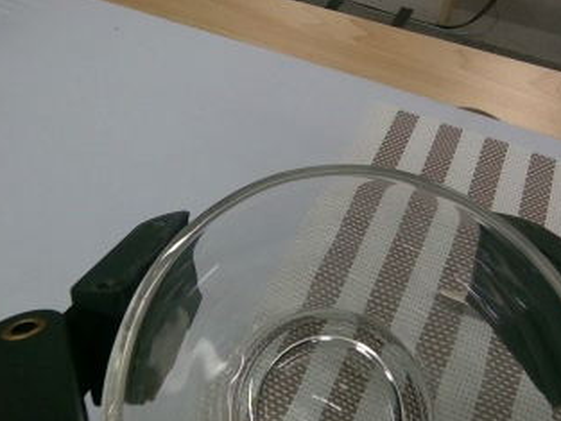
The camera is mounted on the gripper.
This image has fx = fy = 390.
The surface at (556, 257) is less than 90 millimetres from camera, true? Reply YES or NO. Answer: YES.
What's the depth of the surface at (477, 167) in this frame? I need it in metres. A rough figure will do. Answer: 0.18 metres.
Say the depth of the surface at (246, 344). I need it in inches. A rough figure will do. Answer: 5 inches.
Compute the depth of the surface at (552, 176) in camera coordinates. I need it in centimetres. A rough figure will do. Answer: 17 centimetres.
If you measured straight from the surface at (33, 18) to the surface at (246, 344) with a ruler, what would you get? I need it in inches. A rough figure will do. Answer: 11 inches.
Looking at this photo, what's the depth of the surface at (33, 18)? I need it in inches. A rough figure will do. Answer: 10 inches.
